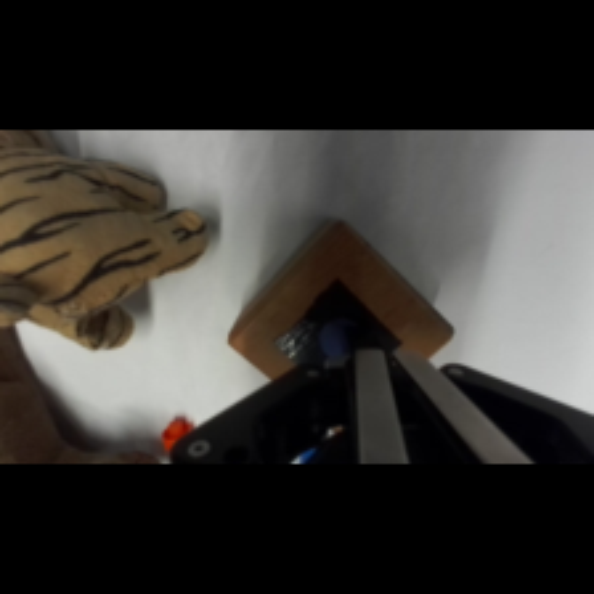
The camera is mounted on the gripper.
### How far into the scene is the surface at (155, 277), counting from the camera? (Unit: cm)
14.8

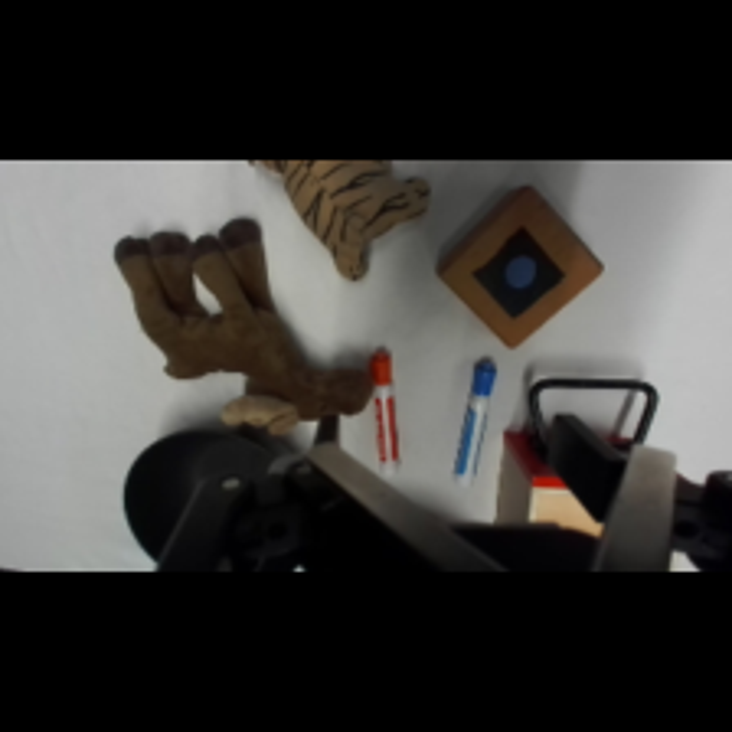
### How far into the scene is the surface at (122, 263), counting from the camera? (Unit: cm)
32.5

